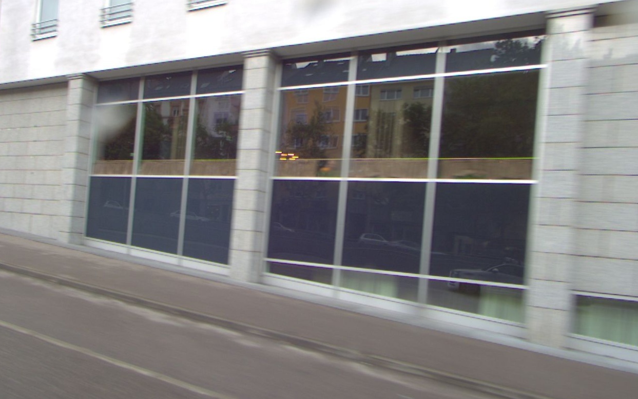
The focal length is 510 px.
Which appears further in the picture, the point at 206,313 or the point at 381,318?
the point at 381,318

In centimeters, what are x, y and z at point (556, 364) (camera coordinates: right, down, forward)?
(337, 229, 762)

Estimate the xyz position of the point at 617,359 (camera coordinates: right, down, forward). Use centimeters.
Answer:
(508, 267, 928)

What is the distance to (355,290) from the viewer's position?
11284 millimetres

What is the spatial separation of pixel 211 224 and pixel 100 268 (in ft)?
10.7

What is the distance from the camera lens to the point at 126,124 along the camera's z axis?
56.9ft

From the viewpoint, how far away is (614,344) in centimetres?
937

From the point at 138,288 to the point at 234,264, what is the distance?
10.4ft

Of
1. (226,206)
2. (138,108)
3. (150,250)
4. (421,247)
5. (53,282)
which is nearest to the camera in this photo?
(53,282)

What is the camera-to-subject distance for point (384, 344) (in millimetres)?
7295

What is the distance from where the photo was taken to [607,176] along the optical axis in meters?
9.71

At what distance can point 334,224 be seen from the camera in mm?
11695

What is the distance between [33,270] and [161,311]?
3.52m

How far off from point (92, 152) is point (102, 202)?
5.19 ft

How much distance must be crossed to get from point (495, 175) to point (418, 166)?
4.93 ft

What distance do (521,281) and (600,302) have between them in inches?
54.1

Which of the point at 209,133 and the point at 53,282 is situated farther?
the point at 209,133

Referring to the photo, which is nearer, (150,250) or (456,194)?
(456,194)

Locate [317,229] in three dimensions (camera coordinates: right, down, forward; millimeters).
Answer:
(-44, 666, 11761)

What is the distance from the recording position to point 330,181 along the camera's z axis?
38.8 ft

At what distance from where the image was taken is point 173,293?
896cm

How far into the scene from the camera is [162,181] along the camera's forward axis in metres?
13.8

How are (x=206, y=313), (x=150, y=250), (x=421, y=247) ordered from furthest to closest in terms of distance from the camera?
(x=150, y=250) > (x=421, y=247) > (x=206, y=313)
